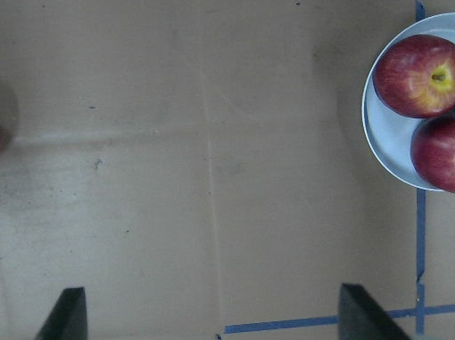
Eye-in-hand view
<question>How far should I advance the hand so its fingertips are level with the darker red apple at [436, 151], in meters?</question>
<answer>It's 0.246 meters.</answer>
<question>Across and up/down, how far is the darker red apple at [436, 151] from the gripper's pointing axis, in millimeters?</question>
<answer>In the end effector's frame, pointing the fingers straight at the darker red apple at [436, 151] calls for a shift of 235 millimeters to the right and 29 millimeters up.</answer>
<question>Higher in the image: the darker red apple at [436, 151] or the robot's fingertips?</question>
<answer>The darker red apple at [436, 151] is higher in the image.</answer>
